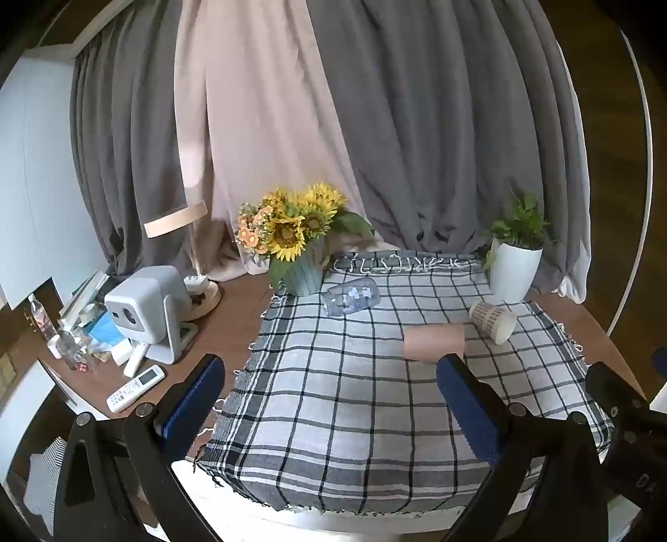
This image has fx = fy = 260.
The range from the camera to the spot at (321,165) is 62.4 cm.
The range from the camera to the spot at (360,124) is 56.1 cm.
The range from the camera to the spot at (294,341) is 51.5 cm.
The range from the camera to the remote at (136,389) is 38.4 cm.
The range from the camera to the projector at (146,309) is 40.2 cm.
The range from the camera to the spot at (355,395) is 38.9 cm.
